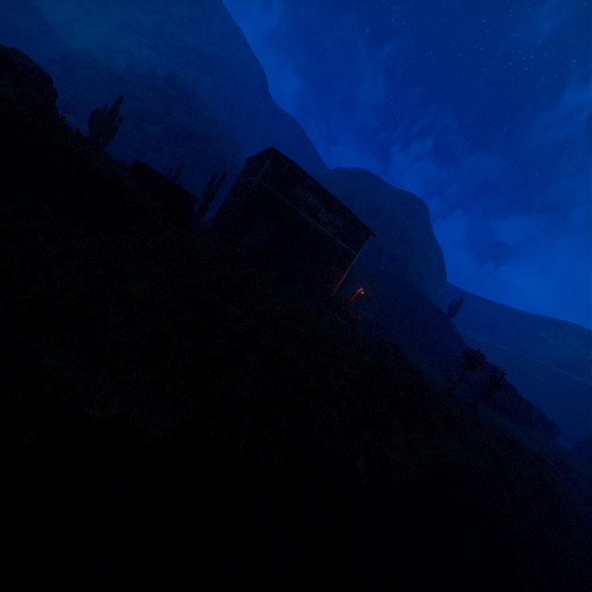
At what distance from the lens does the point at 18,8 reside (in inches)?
1911

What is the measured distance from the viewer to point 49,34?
51531 millimetres

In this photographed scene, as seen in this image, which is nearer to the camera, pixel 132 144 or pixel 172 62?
pixel 132 144

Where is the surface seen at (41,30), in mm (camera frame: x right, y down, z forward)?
(-43531, -45427, 50562)

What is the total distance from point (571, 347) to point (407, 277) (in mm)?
60193

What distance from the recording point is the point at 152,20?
74.2 meters

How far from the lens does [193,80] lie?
242 feet

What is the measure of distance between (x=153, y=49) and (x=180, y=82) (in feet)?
101

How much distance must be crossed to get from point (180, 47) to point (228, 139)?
40746 millimetres

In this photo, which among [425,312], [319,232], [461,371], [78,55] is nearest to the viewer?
[319,232]

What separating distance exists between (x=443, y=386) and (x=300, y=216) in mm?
16865

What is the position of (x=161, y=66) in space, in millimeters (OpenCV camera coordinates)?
(-31402, -53631, 69062)

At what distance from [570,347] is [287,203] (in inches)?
3573

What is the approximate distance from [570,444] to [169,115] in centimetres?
7698

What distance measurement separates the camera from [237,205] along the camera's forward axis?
20.4m

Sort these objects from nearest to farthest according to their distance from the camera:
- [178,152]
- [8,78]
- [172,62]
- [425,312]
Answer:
[8,78] → [425,312] → [178,152] → [172,62]

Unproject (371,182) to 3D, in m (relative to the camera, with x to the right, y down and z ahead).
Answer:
(16.87, -25.36, 66.25)

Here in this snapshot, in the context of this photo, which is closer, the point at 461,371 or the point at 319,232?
the point at 319,232

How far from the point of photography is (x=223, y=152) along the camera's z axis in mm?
48188

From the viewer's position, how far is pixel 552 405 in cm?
4966

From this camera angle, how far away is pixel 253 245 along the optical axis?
28875mm

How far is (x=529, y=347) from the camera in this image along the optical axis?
258ft
